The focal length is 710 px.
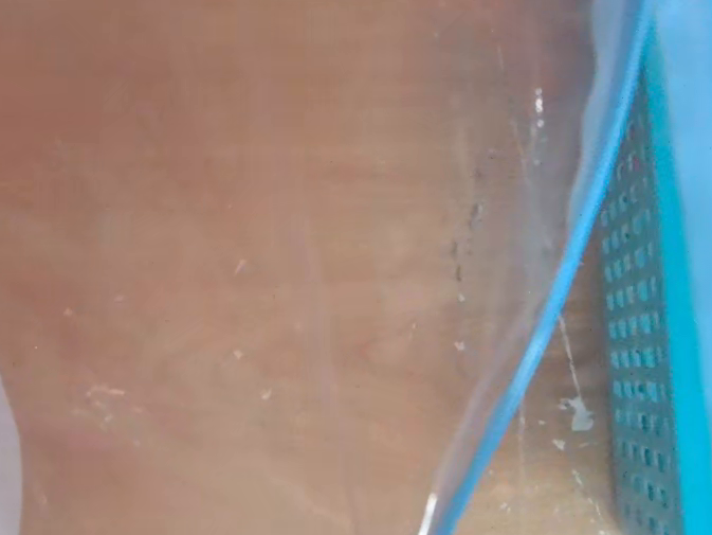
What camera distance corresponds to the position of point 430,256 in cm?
29.4

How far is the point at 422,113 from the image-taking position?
0.992 feet

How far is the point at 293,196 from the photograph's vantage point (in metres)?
0.29

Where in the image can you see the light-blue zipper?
(566, 266)

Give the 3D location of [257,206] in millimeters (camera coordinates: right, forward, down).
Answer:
(-38, 287, -24)

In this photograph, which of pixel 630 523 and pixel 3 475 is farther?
pixel 630 523

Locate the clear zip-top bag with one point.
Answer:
(16, 134)

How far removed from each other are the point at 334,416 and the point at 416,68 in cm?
14.1

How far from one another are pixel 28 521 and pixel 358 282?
14.4cm

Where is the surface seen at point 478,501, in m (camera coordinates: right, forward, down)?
(0.050, 0.285, 0.087)

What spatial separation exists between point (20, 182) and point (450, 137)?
6.74 inches

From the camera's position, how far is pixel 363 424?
0.924 ft

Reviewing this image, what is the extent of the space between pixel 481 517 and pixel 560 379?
0.202 feet

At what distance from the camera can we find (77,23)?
28.7 cm

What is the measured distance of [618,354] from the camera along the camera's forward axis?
0.930 feet

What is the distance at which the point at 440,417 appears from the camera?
28.6 cm

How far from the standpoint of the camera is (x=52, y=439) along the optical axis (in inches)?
10.45
